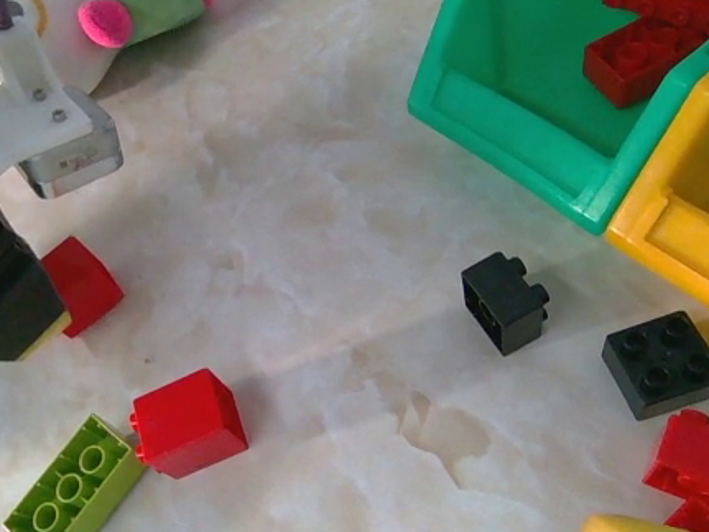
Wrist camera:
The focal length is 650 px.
The range from the camera to the surface at (x=372, y=392) is 30 cm.
In this photo, of the surface at (x=523, y=462) and the surface at (x=273, y=129), the one closer to the camera is the surface at (x=523, y=462).
The estimated depth of the surface at (x=492, y=18) from the camera is 33 cm.
In camera coordinates, the surface at (x=588, y=65) has a depth of 35 cm.
Looking through the camera, the surface at (x=236, y=305) is about 34 cm away.
From the viewpoint of this photo, the surface at (x=393, y=140) is 37 cm away.
The surface at (x=393, y=140) lies at a distance from the surface at (x=372, y=392) of about 15 cm.
